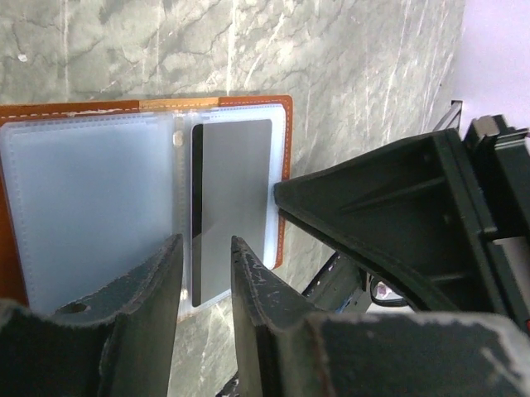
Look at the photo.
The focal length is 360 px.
Moving straight along its axis, the tool tip reaches the level of the dark grey card at (231, 207) after 3.0 centimetres.
In the photo, the dark grey card at (231, 207) is found to the right of the gripper.
The pale blue sleeve at (86, 207) sits 5.0 centimetres from the gripper's fingertips.
